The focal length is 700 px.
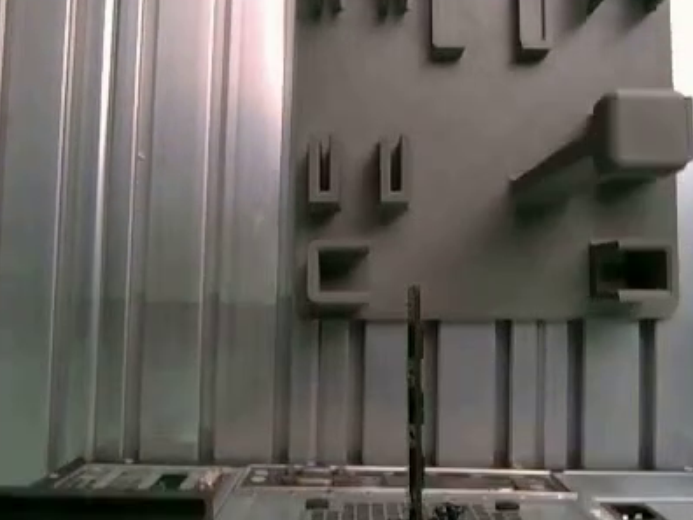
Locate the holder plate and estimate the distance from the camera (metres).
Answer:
(482, 116), 0.372 metres

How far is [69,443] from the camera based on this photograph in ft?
1.217

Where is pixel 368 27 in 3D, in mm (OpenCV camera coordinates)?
(12, -126, 377)

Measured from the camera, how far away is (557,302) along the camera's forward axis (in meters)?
0.368

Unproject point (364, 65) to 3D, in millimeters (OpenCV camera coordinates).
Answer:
(10, -105, 375)

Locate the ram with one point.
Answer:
(415, 394)

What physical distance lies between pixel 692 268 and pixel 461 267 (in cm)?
12.9

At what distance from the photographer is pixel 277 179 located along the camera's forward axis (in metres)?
0.378

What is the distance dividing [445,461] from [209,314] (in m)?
0.149

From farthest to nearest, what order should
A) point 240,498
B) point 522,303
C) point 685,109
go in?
point 522,303, point 240,498, point 685,109

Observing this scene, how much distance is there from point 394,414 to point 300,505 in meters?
0.088

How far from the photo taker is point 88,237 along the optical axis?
0.378m

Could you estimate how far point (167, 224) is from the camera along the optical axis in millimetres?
378

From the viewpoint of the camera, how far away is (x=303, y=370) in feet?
1.222

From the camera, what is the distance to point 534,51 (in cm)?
36.5

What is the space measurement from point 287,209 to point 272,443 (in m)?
0.125

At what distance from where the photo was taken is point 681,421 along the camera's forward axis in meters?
0.368

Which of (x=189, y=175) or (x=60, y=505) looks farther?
(x=189, y=175)

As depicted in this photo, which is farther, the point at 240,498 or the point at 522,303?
the point at 522,303
